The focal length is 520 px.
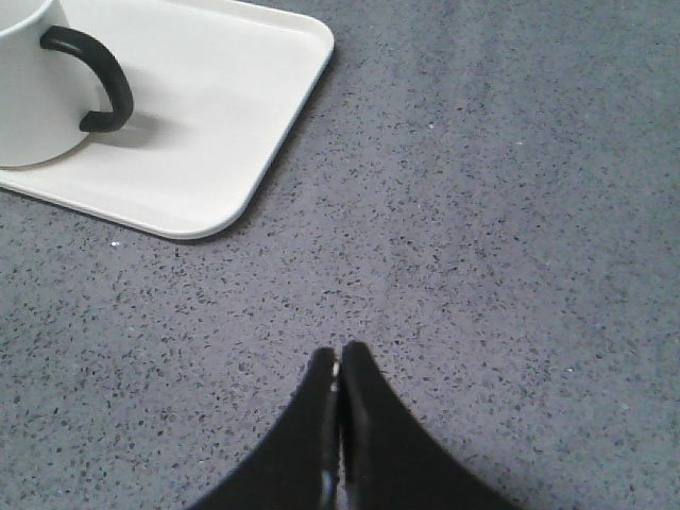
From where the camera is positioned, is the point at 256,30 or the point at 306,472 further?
the point at 256,30

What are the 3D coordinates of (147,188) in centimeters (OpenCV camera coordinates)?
(-11.4, -3.3, 31.6)

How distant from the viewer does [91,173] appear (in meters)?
0.32

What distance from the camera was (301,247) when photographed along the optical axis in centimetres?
29.3

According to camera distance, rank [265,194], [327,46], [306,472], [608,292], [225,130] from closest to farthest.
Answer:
[306,472], [608,292], [265,194], [225,130], [327,46]

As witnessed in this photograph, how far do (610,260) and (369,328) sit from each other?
0.14 meters

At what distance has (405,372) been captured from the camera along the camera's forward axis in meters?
0.25

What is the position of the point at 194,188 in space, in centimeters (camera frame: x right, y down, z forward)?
(-8.5, -3.3, 31.6)

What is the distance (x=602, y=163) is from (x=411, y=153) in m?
0.12

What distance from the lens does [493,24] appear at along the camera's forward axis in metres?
0.42

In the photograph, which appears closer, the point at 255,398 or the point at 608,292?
the point at 255,398

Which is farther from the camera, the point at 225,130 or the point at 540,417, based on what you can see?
the point at 225,130

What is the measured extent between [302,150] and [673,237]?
22.4 cm

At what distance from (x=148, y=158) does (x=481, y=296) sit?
21.8cm

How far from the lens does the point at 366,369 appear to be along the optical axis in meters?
0.10

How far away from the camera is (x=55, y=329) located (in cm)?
26.2

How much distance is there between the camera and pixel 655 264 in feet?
0.95

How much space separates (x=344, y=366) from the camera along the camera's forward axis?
101 mm

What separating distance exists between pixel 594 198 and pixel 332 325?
179mm

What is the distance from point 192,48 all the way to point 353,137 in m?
0.15

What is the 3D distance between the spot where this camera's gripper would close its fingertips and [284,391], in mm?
137

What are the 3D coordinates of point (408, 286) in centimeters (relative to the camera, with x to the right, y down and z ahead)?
(3.8, 2.3, 27.9)

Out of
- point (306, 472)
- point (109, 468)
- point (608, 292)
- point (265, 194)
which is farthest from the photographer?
point (265, 194)

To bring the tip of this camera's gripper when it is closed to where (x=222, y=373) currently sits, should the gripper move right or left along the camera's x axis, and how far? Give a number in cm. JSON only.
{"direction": "left", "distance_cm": 5.7}

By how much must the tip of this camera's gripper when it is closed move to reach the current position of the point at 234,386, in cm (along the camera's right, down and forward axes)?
(-5.1, 3.5, 13.0)

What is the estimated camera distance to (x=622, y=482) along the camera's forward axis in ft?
0.73

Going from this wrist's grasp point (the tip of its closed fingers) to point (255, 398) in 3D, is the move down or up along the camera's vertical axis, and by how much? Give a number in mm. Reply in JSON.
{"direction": "down", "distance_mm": 40}
